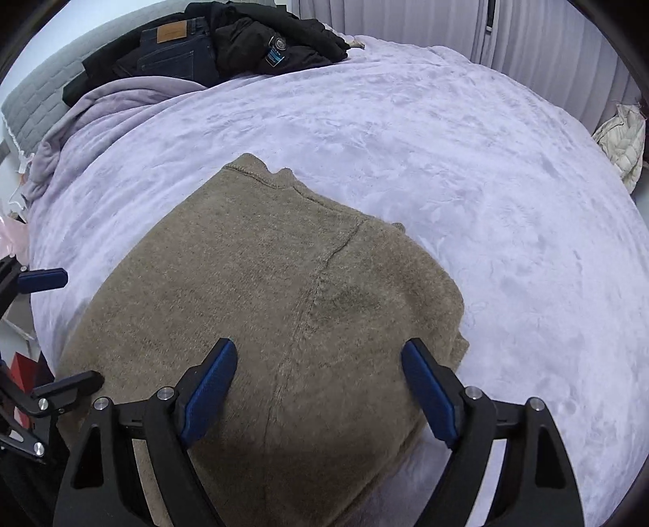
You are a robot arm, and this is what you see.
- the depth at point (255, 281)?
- 0.138 m from the camera.
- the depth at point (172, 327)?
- 0.119 m from the camera.
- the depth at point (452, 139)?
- 0.271 m from the camera.
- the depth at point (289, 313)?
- 0.124 m from the camera.
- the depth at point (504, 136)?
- 0.279 m from the camera.
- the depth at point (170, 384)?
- 0.101 m from the camera.
